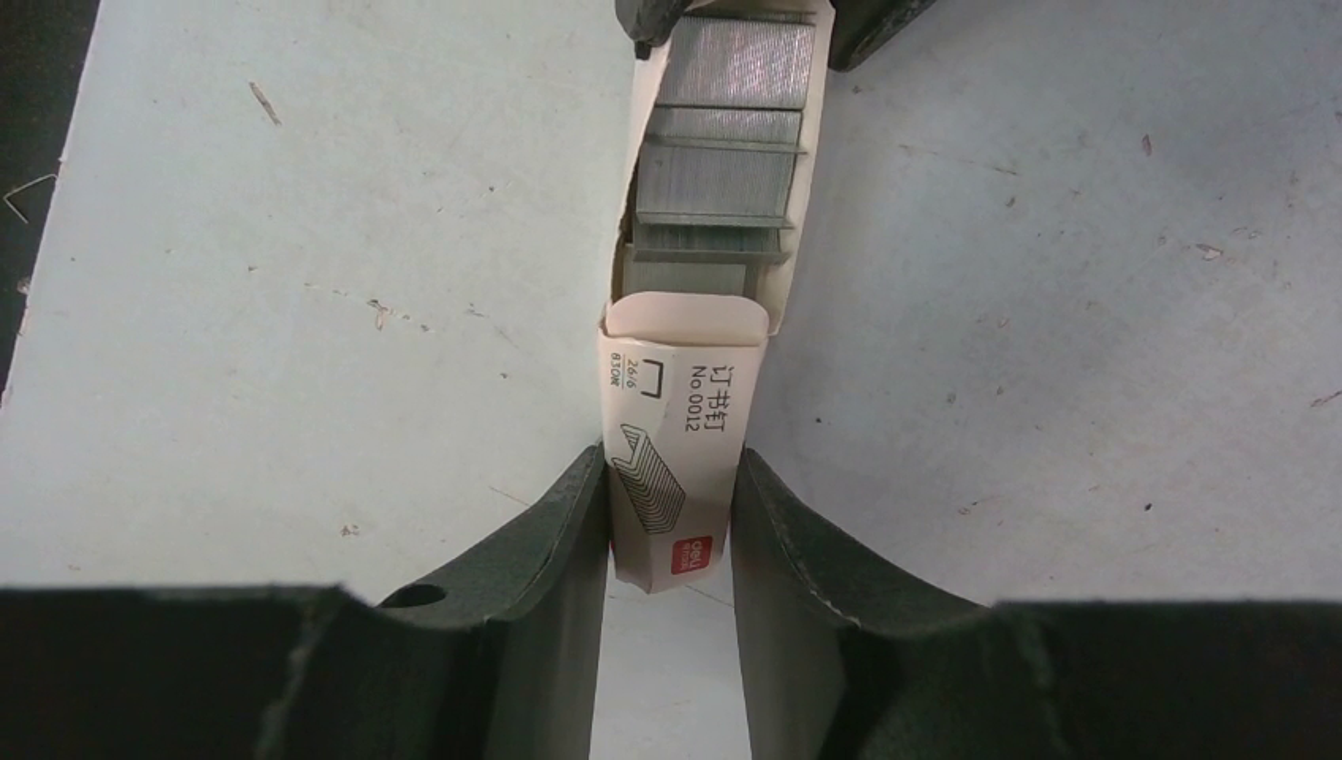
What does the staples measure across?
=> 0.5 inches or so.
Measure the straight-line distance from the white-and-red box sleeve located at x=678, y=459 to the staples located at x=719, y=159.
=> roughly 2.1 inches
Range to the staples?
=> I'd say 4.3 inches.
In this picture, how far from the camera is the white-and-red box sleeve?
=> Around 5.0 inches.
